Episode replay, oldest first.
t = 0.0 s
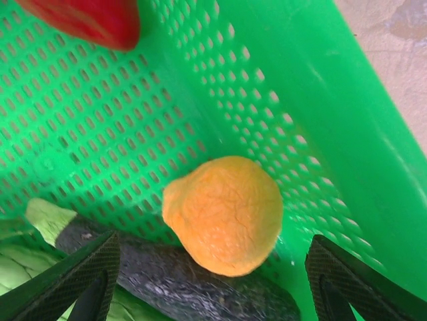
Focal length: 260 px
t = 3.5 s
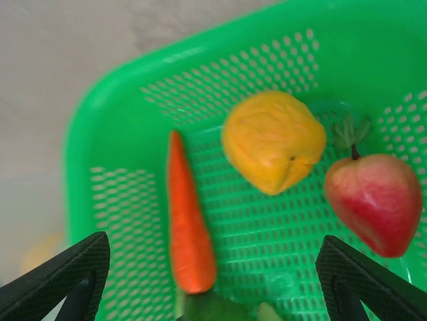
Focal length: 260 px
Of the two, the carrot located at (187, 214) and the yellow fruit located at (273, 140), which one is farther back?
the carrot
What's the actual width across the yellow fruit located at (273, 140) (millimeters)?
74mm
